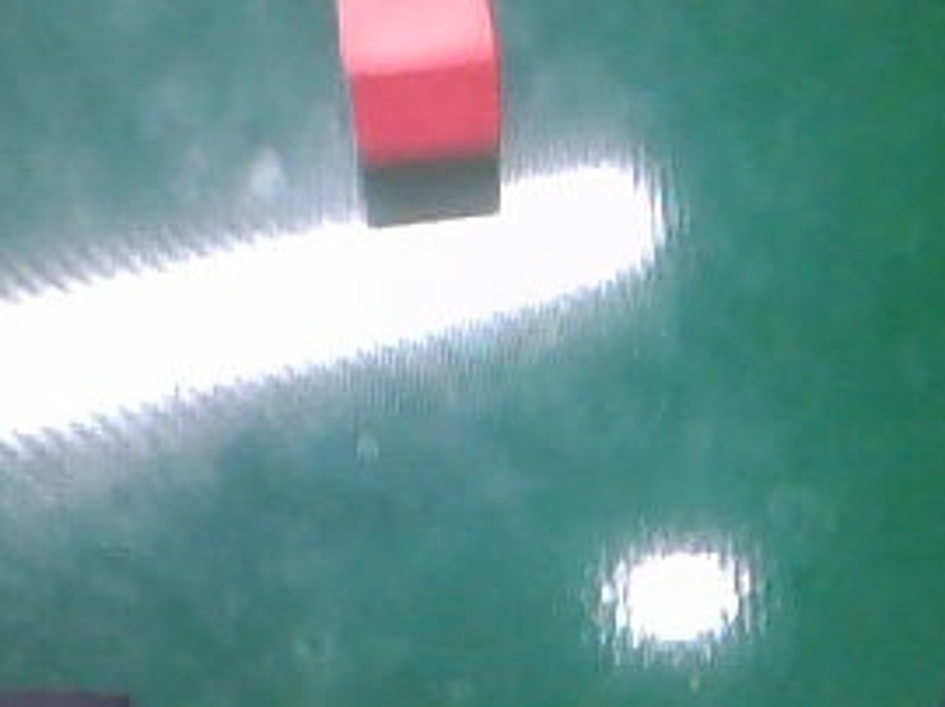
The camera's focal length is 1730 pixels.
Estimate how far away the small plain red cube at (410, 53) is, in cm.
39.0
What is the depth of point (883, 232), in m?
0.40
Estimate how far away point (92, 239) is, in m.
0.41
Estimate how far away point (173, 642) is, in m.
0.35
